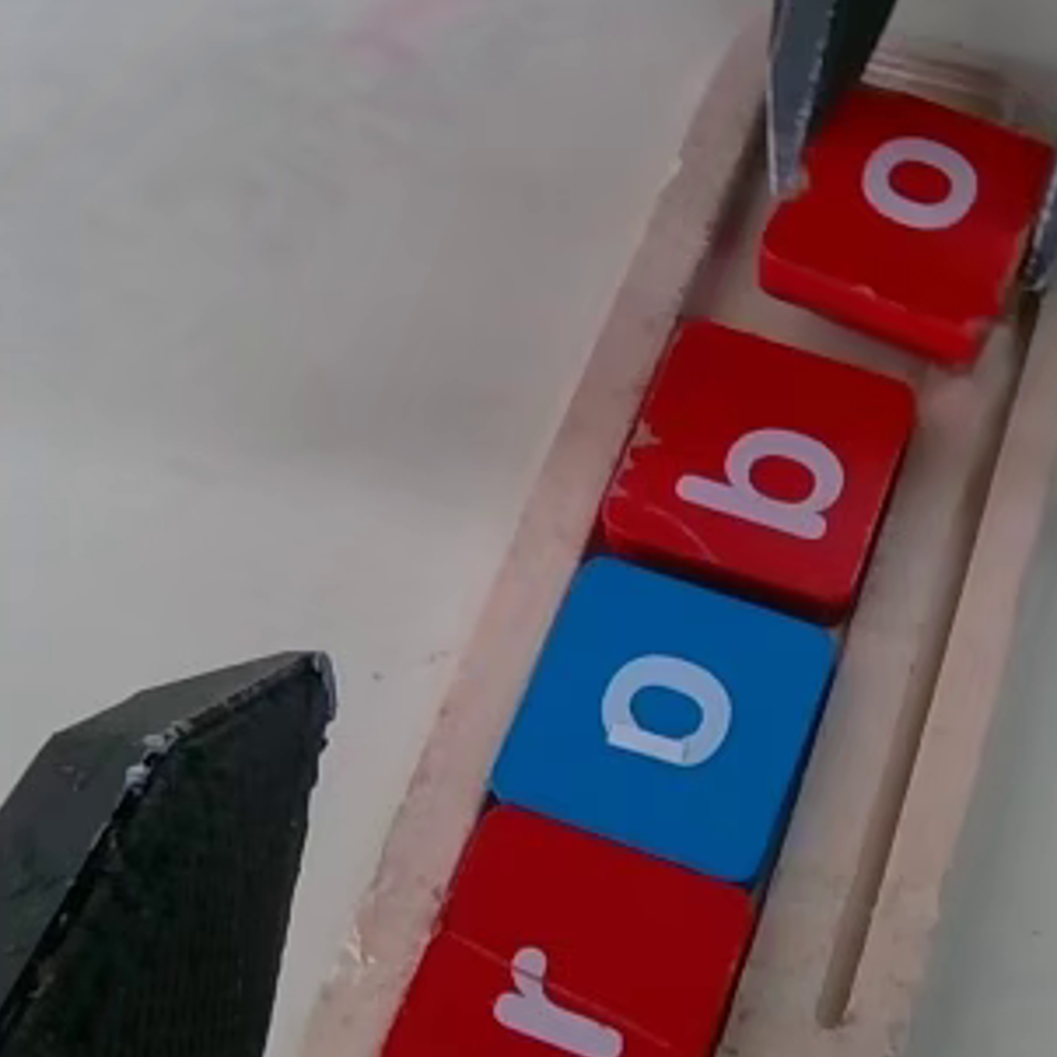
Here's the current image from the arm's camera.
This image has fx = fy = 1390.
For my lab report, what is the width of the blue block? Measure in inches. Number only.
1.2
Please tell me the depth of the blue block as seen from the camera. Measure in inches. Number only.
5.9
